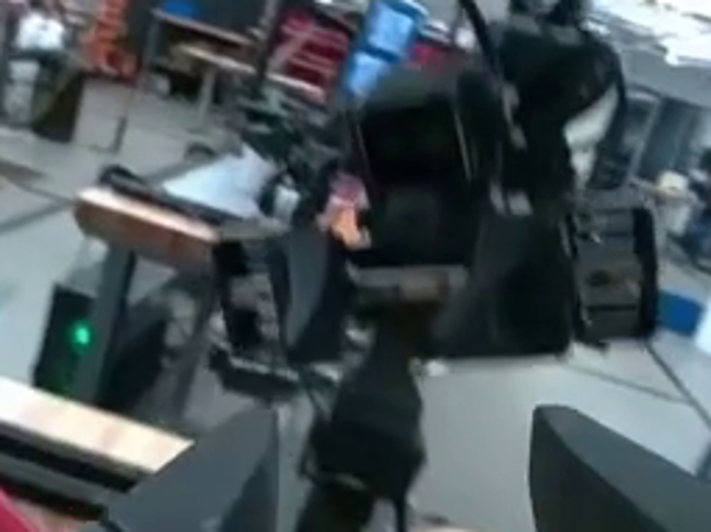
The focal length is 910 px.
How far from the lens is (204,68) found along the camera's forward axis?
529.2 cm

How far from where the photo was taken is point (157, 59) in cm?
528.4

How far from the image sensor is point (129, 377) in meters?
2.077

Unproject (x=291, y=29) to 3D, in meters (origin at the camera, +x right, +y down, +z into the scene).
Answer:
(-0.247, -0.904, 3.478)

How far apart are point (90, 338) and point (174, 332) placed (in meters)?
0.570

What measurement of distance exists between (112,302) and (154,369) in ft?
1.793

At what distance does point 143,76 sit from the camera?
531.0 centimetres

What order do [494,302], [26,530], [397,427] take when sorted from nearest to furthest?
[494,302] → [26,530] → [397,427]

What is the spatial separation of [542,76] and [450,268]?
8.5 cm

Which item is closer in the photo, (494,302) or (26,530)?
(494,302)

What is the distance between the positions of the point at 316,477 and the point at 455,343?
0.351 m

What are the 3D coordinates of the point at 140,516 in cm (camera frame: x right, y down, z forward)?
(-1.8, 2.1, 7.3)

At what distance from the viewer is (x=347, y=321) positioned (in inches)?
14.40

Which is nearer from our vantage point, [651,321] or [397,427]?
[651,321]

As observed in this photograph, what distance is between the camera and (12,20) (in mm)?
5284

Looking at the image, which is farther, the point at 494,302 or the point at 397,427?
the point at 397,427

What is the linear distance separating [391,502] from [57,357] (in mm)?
1548

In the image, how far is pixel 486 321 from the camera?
0.358 meters

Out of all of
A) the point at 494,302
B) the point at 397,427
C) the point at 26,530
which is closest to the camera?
the point at 494,302

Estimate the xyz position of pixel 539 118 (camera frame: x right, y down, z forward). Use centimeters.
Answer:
(7.3, -5.9, 36.5)

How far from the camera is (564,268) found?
36.9 centimetres

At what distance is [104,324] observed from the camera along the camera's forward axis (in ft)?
5.936

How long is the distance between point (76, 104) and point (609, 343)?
537.3 cm
